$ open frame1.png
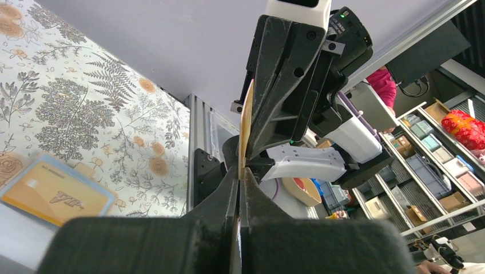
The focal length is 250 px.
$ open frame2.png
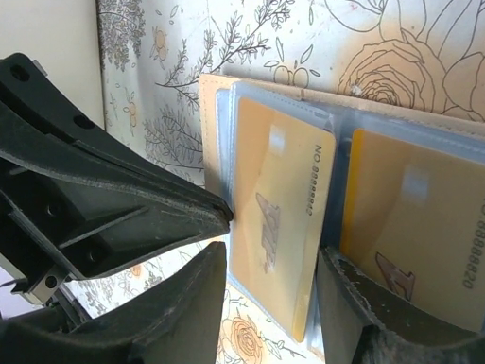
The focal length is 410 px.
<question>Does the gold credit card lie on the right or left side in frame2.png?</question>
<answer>right</answer>
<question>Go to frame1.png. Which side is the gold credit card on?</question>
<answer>left</answer>
